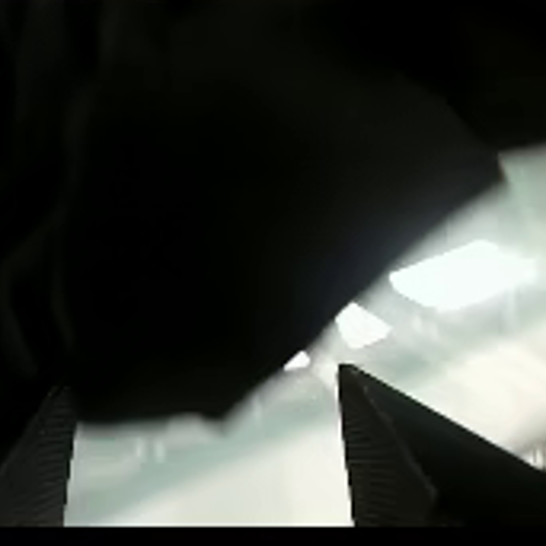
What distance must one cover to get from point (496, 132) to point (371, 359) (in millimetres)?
90

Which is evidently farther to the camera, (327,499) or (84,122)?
(327,499)

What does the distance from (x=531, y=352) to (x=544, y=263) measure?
0.038 meters

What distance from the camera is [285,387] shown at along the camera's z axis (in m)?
0.265

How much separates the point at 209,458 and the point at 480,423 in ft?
0.389

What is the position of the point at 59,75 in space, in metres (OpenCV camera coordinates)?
(-0.057, -0.053, 0.201)

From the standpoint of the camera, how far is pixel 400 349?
284 millimetres

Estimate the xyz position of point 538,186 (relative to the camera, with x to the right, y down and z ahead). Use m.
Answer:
(0.097, -0.032, 0.290)

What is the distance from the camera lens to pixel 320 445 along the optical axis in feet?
0.922

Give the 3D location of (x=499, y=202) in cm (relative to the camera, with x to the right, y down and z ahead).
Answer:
(8.2, -2.5, 28.3)

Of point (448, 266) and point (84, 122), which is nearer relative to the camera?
point (84, 122)

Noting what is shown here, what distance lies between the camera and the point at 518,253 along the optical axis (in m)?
0.296

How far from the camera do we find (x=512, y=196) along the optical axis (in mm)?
285

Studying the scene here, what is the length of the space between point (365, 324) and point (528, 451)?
4.45 inches

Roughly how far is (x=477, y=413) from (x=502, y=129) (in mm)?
114

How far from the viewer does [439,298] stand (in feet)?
0.932

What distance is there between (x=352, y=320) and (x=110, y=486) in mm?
99

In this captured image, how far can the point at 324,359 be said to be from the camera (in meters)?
0.269

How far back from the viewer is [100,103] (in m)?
0.205

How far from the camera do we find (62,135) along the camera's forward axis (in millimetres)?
204
